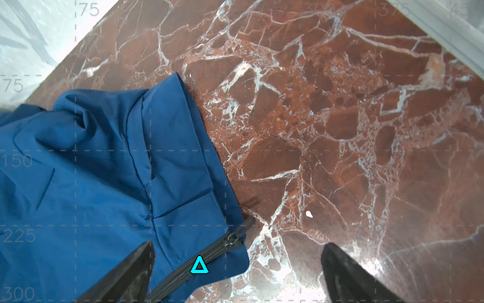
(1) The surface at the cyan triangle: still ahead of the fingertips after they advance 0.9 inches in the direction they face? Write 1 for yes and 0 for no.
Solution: 1
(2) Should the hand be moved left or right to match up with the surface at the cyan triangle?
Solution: left
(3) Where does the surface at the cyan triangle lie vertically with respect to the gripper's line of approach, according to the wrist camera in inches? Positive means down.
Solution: 3.8
